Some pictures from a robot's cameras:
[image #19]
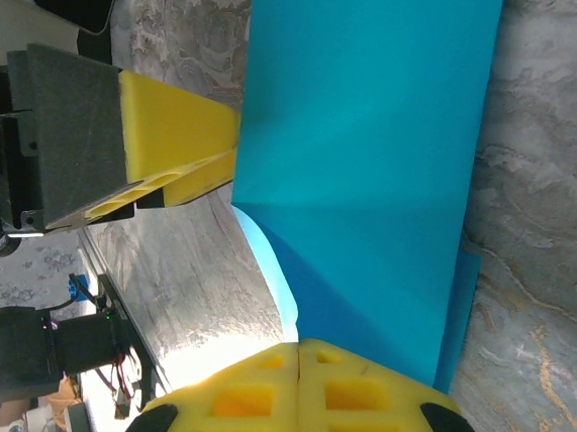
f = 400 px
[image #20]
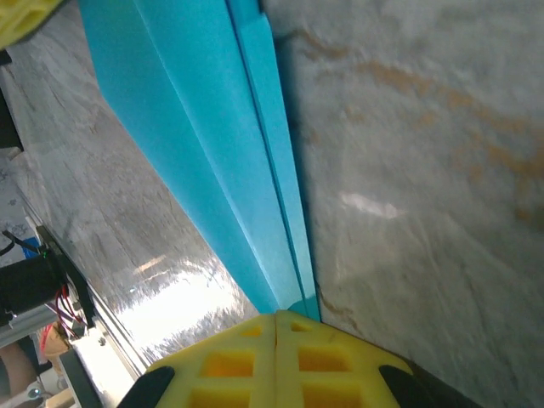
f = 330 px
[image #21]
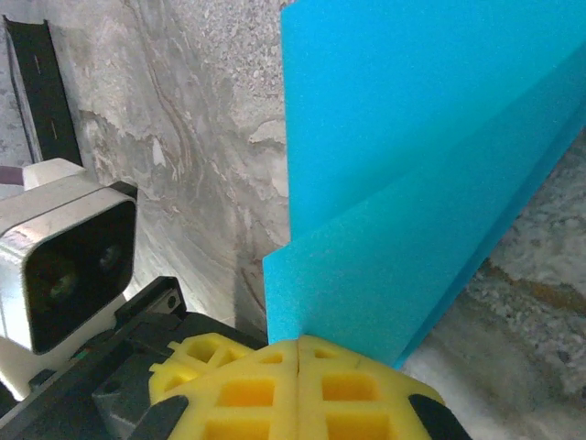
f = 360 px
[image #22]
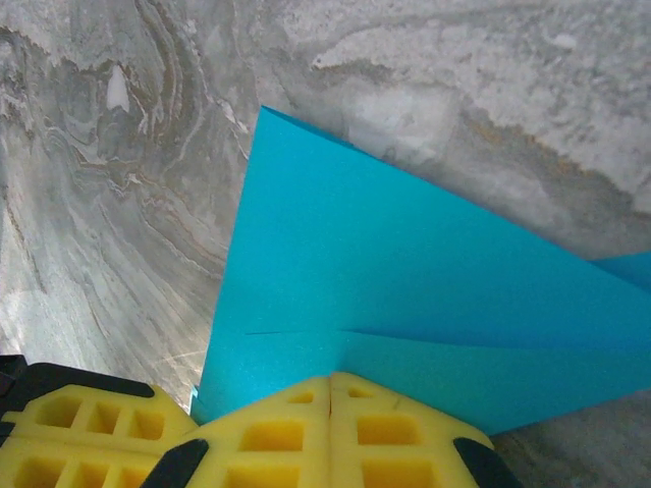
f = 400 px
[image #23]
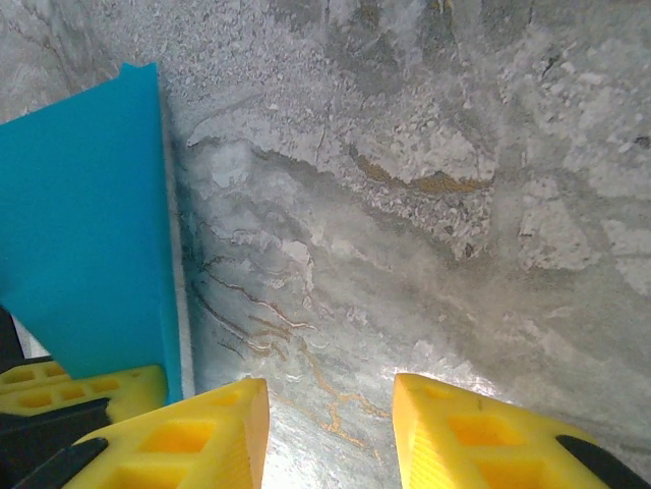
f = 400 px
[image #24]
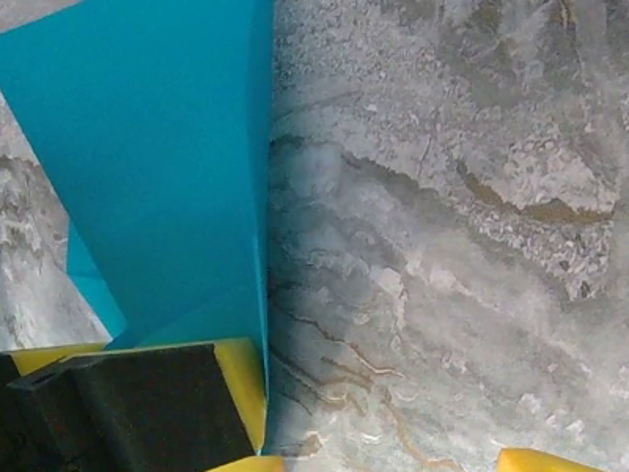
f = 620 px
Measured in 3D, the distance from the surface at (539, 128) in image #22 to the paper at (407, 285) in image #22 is 3.6 cm.
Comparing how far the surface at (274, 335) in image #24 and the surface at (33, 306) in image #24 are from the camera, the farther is the surface at (33, 306) in image #24.
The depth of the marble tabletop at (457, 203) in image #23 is 9.6 cm.
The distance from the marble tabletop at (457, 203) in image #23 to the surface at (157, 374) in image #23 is 15.0 cm.
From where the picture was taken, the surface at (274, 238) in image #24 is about 20.7 cm away.
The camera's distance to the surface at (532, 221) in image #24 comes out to 13.3 cm.
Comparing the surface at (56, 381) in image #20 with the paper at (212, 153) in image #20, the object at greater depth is the surface at (56, 381) in image #20.
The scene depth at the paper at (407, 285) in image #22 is 7.9 cm.
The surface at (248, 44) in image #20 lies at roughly 6.6 cm from the camera.
